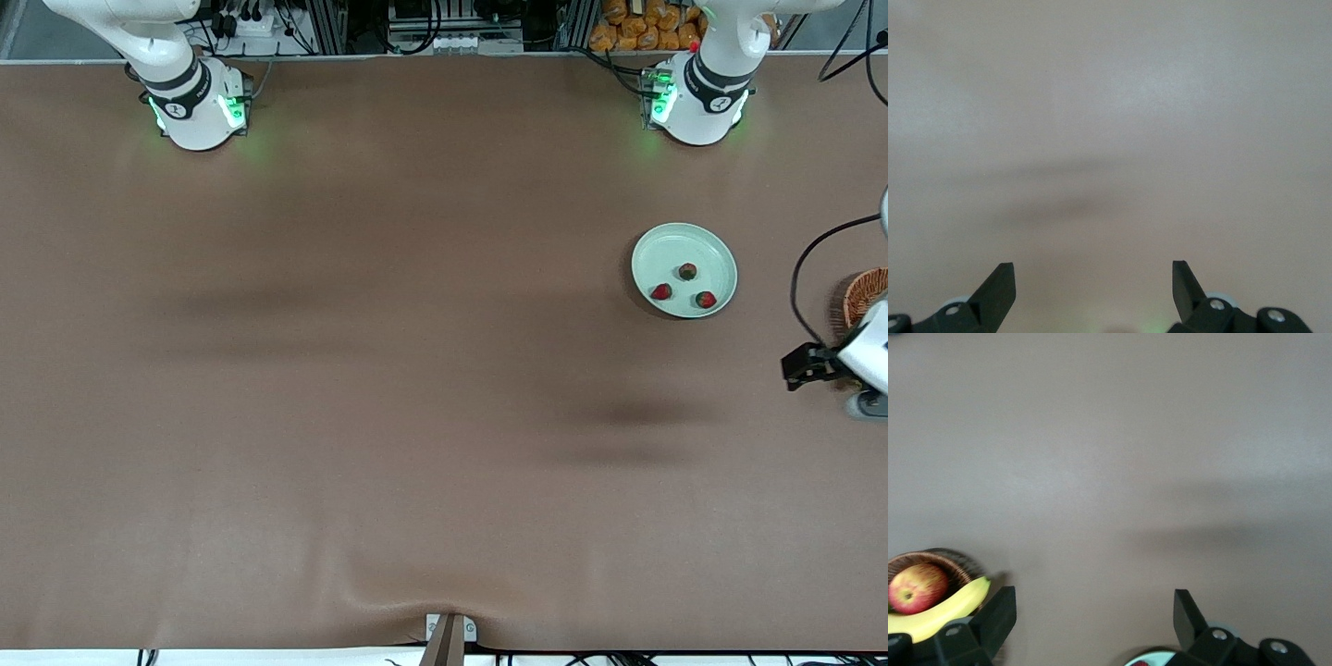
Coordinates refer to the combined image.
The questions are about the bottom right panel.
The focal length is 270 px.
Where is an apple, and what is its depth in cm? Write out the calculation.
Pixel: (915, 586)
Endpoints: (905, 570), (930, 607)
Apparent span = √((930 - 905)² + (607 - 570)²) = 45 px
Real span ≈ 6.8 cm
Distance from the camera = focal length · real span / apparent span = 270 · 6.8 / 45 = 40.8 cm
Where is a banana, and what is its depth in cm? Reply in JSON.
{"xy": [946, 609], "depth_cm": 39.1}
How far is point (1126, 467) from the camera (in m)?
0.43
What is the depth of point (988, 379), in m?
0.44
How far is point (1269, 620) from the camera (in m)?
0.43
